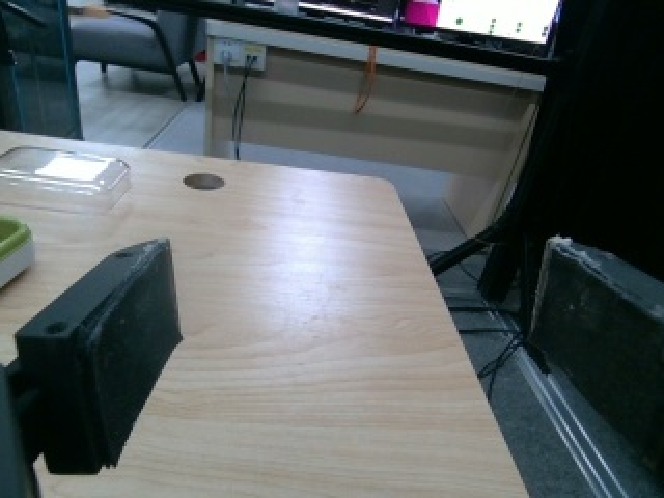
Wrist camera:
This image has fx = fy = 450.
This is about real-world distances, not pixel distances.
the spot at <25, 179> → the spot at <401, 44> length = 106.1 centimetres
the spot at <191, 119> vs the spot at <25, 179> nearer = the spot at <25, 179>
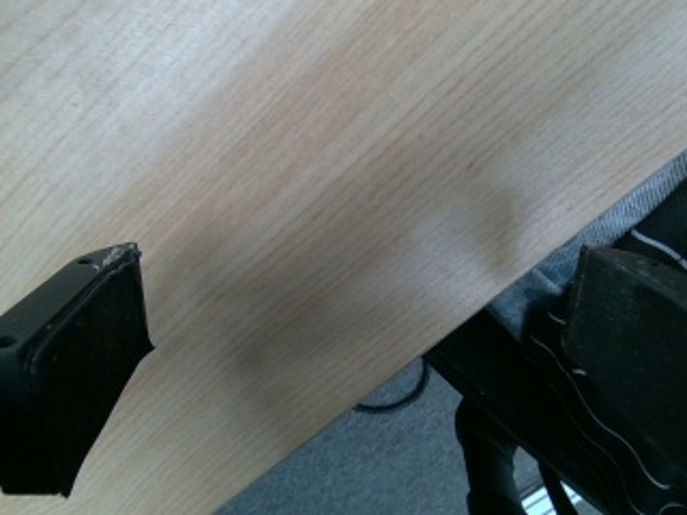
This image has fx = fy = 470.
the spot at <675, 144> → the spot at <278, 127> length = 8.9 centimetres
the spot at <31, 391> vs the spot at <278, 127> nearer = the spot at <31, 391>
